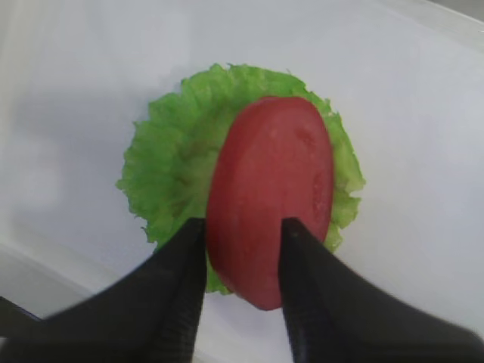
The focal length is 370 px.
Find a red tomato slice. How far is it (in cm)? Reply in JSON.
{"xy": [272, 196], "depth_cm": 11.7}
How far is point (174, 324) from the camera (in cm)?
7.5
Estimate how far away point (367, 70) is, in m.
0.185
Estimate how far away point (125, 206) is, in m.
0.221
